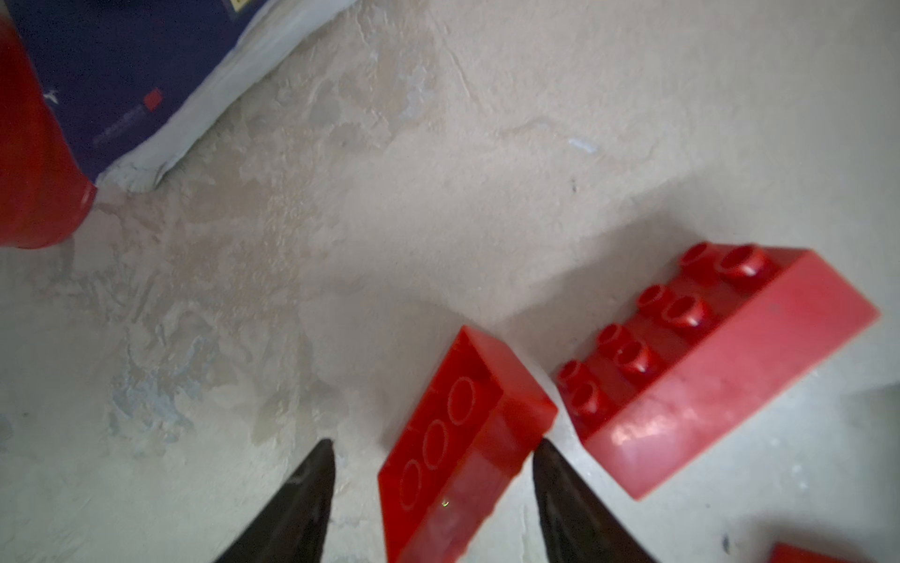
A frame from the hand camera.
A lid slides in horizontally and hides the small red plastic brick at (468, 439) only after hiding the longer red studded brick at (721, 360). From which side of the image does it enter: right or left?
right
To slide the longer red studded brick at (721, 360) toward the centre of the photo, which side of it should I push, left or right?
right
